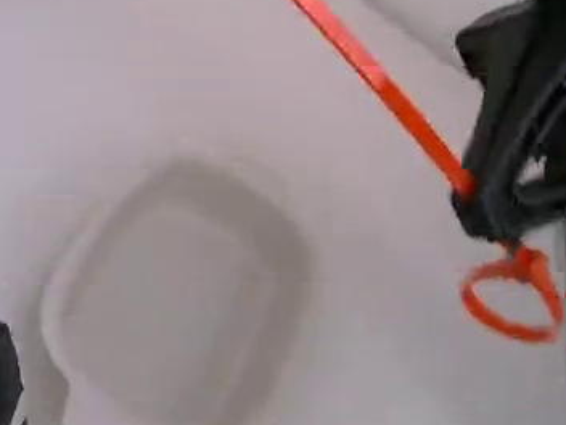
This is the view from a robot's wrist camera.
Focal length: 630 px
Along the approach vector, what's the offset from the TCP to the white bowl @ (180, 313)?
Roughly 233 mm ahead of the tips.
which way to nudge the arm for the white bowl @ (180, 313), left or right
Pretty sure it's left.
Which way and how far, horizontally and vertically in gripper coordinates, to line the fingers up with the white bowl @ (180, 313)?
Move the gripper 89 mm left and 210 mm down.
